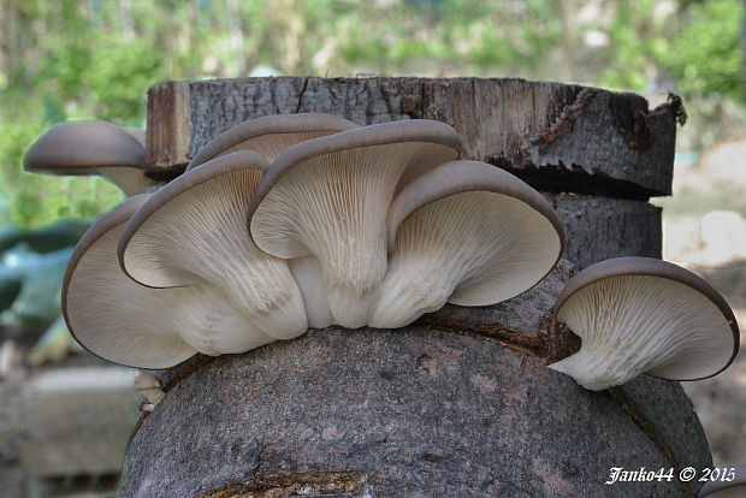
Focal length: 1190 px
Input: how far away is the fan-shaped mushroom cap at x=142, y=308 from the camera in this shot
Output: Around 53.1 cm.
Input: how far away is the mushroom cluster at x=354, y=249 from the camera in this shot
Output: Around 49.1 cm.
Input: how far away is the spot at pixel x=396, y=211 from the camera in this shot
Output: Around 48.6 cm.
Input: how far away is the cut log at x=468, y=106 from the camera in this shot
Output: Around 55.7 cm.
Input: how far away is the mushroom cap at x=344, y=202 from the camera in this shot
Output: Around 48.7 cm.
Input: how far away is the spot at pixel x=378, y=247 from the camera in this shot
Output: Around 49.4 cm.
